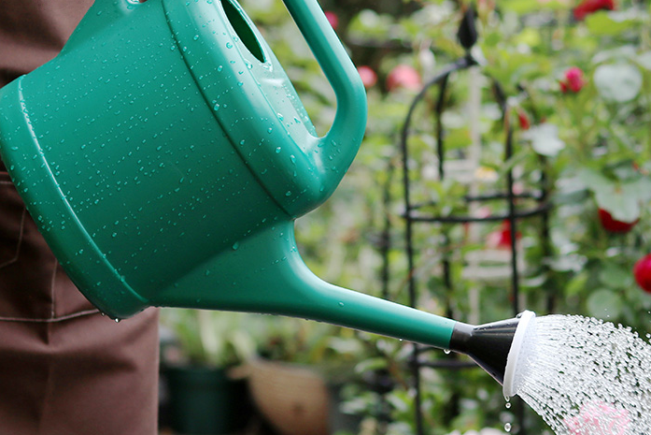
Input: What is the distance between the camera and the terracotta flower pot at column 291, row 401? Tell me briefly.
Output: Depth: 89.5 inches.
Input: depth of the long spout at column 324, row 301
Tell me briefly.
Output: Around 31.8 inches.
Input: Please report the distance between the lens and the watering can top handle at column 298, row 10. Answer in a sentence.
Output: That's 31.8 inches.
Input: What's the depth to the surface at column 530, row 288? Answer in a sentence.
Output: It's roughly 61.3 inches from the lens.
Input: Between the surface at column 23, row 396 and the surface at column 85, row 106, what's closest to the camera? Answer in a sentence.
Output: That's the surface at column 85, row 106.
